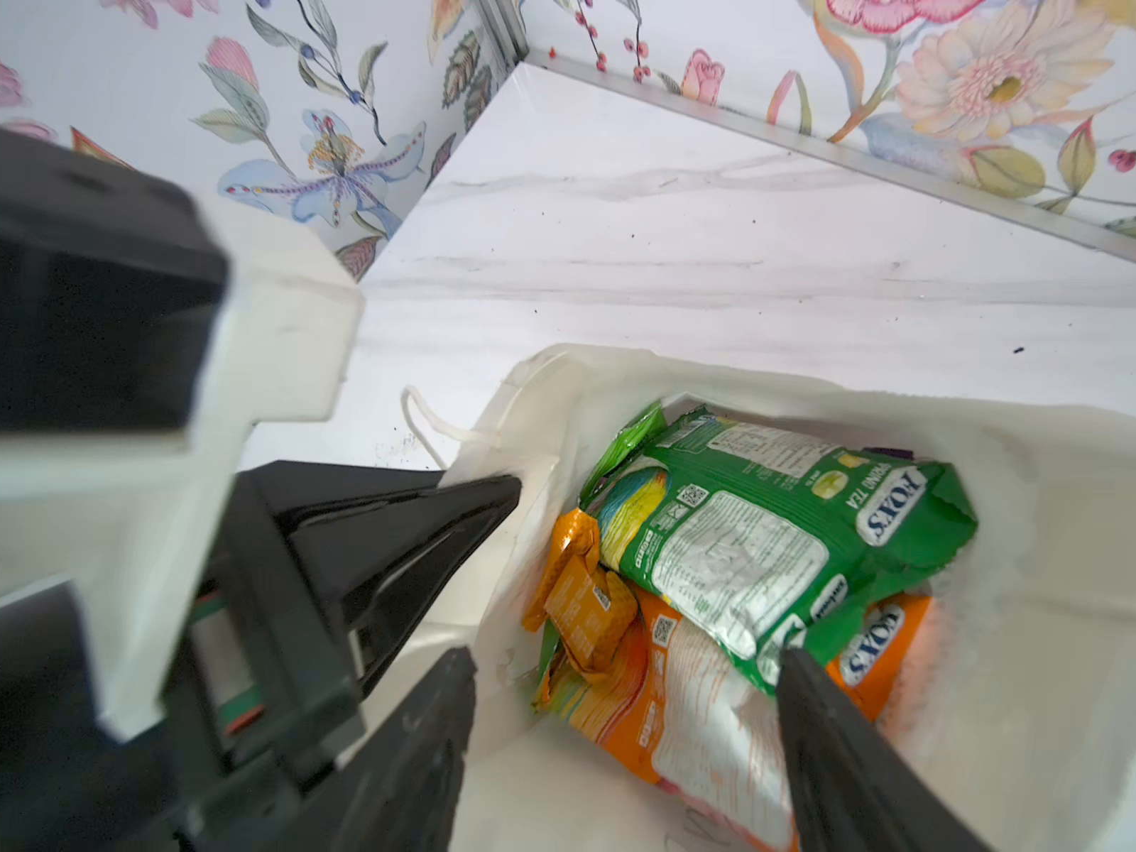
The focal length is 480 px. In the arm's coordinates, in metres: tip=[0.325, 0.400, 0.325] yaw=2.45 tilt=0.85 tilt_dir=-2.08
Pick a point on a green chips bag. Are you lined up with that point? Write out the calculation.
Green chips bag: at (759, 525)
Where the gripper would land, going straight down: (674, 630)
Offset right in the picture ≈ 0.040 m
Offset up in the picture ≈ 0.041 m
Picture right, in the arm's axes = (cos(yaw), sin(yaw)) = (cos(2.45), sin(2.45)) = (-0.770, 0.638)
Picture up, in the arm's axes = (-sin(yaw), cos(yaw)) = (-0.638, -0.770)
Move = offset right × picture right + offset up × picture up = 0.040 × (-0.770, 0.638) + 0.041 × (-0.638, -0.770) = (-0.057, -0.006) m
New position = tip + move = (0.325, 0.400) + (-0.057, -0.006) = (0.268, 0.394) m
Length of the move = √((-0.057)² + (-0.006)²) = 0.057 m
Lined up (within 0.02 m)? 0.057 ≥ 0.02, so no
